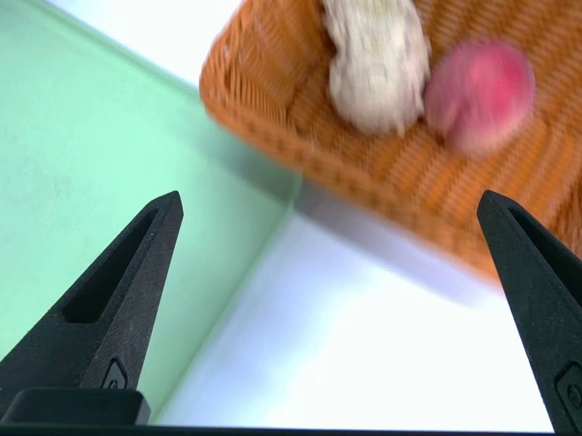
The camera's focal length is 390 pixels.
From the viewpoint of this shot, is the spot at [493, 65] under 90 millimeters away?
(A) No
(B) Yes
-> A
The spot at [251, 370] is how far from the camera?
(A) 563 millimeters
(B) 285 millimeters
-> B
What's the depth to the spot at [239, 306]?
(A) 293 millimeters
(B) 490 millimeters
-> A
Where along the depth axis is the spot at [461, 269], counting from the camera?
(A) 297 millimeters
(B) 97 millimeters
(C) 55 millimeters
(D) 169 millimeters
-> A
